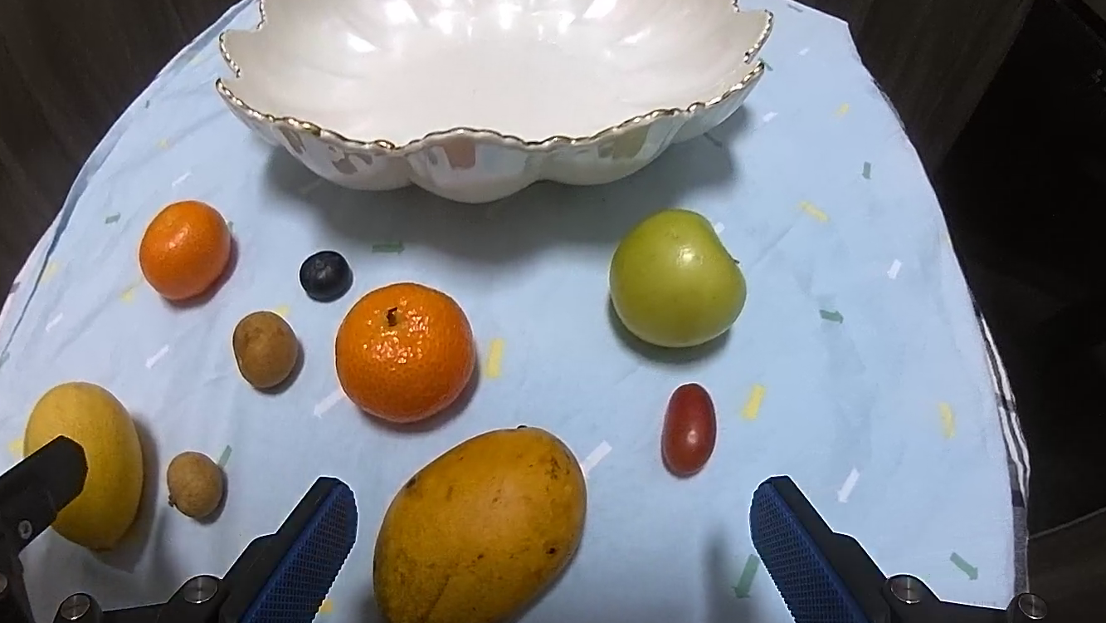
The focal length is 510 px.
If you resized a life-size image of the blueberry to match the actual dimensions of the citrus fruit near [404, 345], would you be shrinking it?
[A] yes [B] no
B
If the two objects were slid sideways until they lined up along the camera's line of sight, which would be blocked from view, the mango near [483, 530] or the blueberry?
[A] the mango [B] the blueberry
B
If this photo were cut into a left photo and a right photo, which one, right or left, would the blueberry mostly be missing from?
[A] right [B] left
A
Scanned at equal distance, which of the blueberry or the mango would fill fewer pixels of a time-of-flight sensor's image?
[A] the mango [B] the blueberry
B
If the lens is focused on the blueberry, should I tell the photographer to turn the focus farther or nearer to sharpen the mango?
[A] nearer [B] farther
A
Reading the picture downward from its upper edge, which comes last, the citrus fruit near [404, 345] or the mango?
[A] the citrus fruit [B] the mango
B
